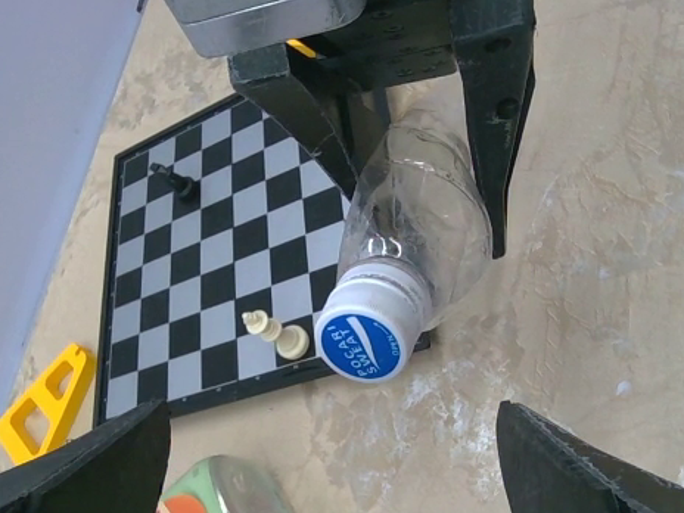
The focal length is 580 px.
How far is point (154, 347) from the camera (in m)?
0.503
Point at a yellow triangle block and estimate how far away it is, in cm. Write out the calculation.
Pixel: (56, 392)
Opposite edges: (7, 453), (95, 366)
Span in the image = sqrt((95 - 7)^2 + (453 - 366)^2) = 124 px
True span ≈ 12.1 cm
Depth = focal length * true span / span in the image = 580 * 12.1 / 124 = 56.6 cm
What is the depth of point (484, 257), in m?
0.211
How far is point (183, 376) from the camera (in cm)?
47.6
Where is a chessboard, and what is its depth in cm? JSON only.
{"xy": [254, 245], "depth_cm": 48.9}
